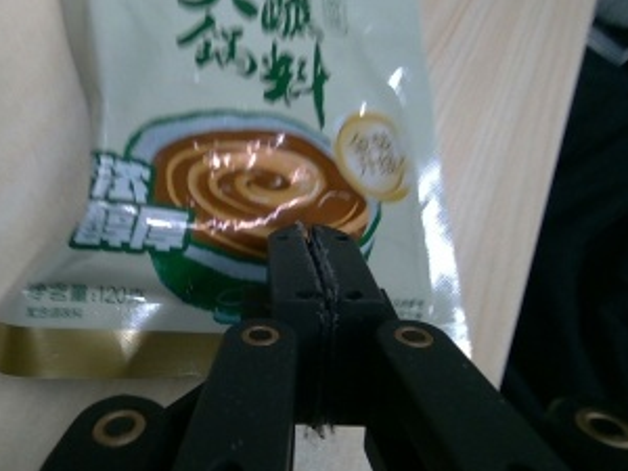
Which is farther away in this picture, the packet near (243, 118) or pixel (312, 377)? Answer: The packet near (243, 118).
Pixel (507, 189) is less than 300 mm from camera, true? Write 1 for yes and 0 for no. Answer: 1
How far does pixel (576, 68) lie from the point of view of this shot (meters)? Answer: 0.19 m.
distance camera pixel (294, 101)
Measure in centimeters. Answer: 13 cm.
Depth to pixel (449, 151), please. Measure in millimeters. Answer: 159 mm.
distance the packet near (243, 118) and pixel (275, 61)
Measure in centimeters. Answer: 3 cm.
